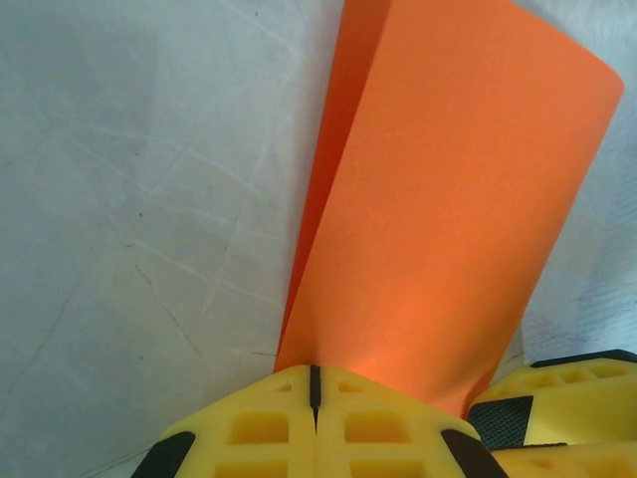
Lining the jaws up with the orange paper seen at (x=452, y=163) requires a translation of 33 mm to the right and 47 mm up.
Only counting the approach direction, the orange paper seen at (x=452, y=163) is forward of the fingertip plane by 26 mm.
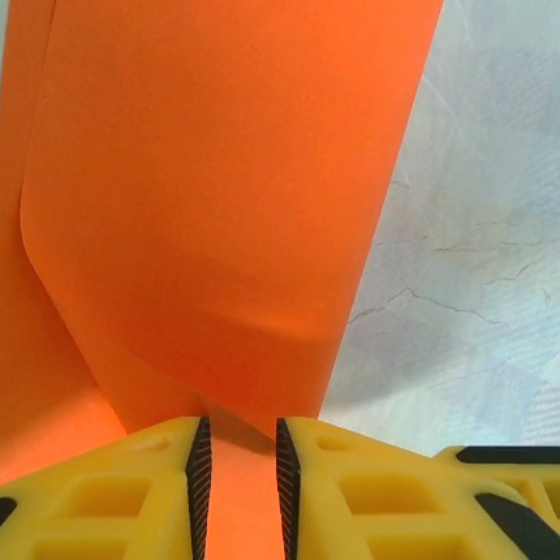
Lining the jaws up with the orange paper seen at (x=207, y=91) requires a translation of 6 mm to the left and 57 mm up.
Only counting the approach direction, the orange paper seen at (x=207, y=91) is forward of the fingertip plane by 29 mm.
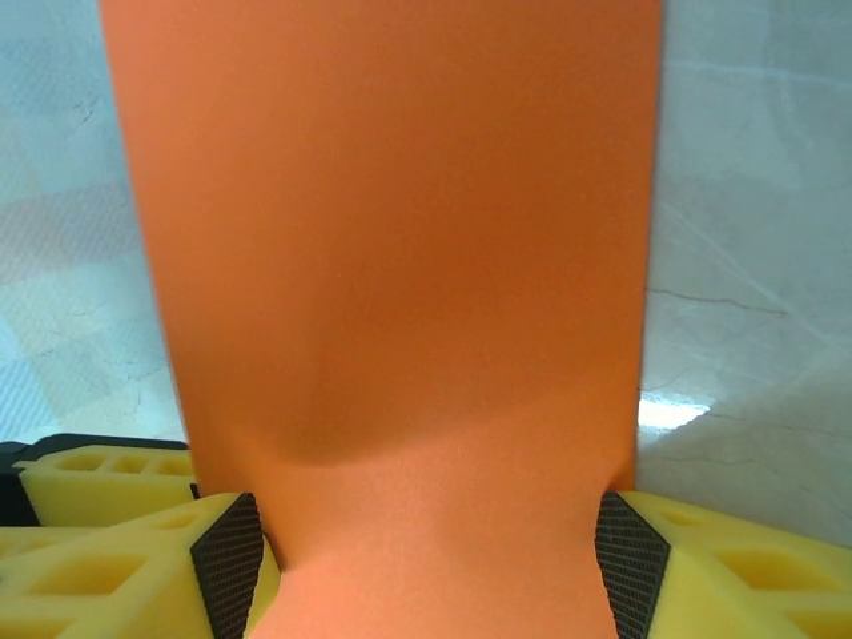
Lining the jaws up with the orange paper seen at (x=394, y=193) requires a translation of 6 mm to the left and 53 mm up.
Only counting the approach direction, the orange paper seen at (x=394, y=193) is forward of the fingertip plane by 18 mm.
